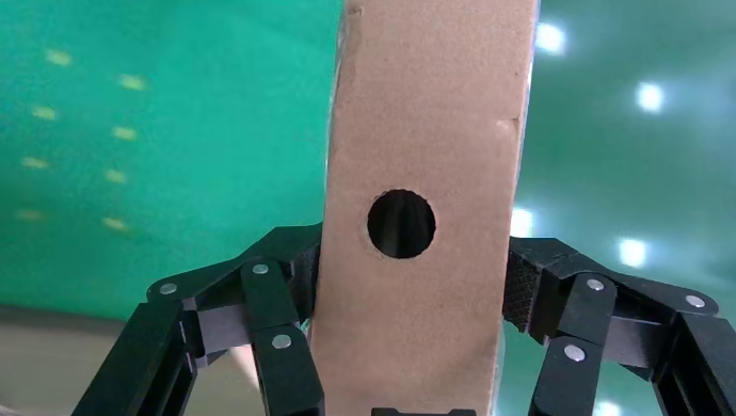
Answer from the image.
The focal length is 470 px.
Measured from the camera, the spot at pixel (73, 282) is 49.0 centimetres away.
Out of the spot at pixel (133, 56) and the spot at pixel (706, 108), closest to the camera is the spot at pixel (133, 56).
The distance between the lens and the spot at pixel (212, 197) is 54.5 centimetres.
The spot at pixel (2, 181) lies at roughly 46.3 centimetres from the camera.
